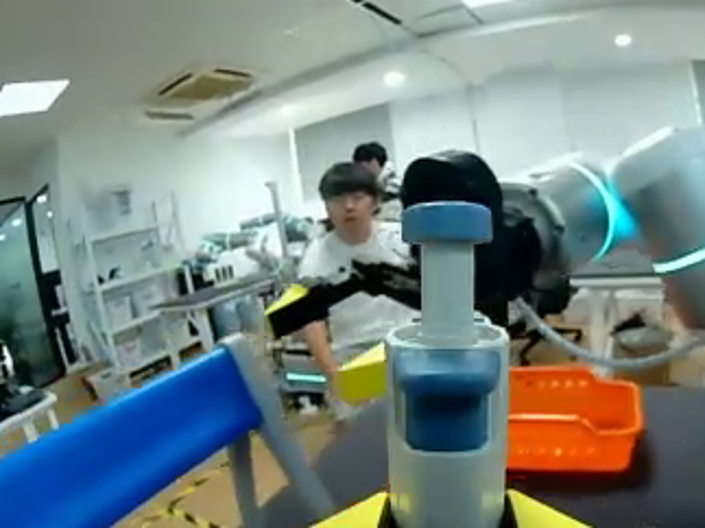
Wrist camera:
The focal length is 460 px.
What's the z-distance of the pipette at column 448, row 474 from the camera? Approximately 0.08 m
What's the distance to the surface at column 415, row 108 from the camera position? Approximately 5.66 m
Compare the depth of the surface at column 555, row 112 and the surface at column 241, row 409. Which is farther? The surface at column 555, row 112
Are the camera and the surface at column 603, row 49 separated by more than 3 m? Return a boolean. True
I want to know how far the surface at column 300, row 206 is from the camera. Approximately 6.80 m
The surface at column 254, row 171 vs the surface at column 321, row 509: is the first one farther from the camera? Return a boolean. True
